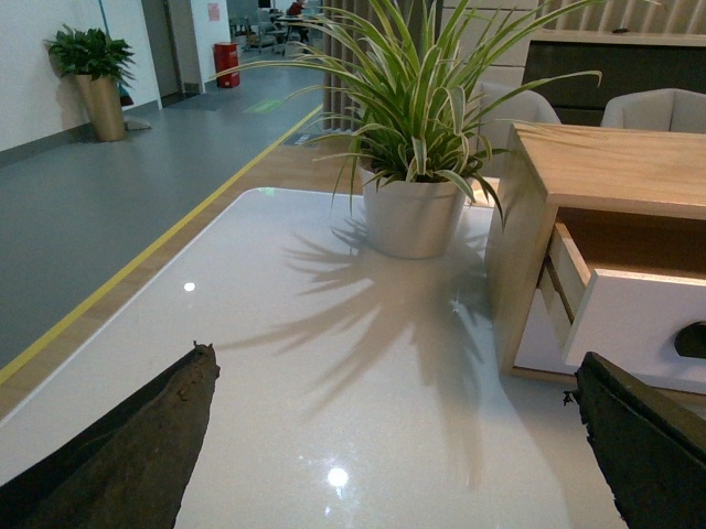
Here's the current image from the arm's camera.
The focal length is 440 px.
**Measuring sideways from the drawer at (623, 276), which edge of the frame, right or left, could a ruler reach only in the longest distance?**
left

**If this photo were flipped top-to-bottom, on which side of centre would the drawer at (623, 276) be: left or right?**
right

